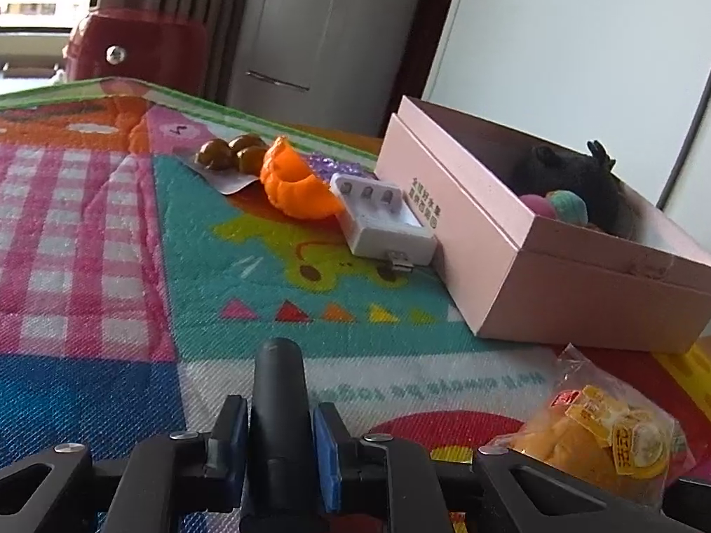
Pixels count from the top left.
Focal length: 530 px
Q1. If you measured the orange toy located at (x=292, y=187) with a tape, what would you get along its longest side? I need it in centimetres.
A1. Around 4.8 centimetres, longest side.

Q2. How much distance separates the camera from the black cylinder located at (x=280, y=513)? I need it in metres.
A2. The black cylinder located at (x=280, y=513) sits about 0.109 metres away.

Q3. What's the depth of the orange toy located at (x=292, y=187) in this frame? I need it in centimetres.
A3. That's 27.9 centimetres.

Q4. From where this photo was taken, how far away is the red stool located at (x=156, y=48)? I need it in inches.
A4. It's 30.4 inches away.

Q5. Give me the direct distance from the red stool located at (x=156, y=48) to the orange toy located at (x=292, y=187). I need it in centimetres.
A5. roughly 63.0 centimetres

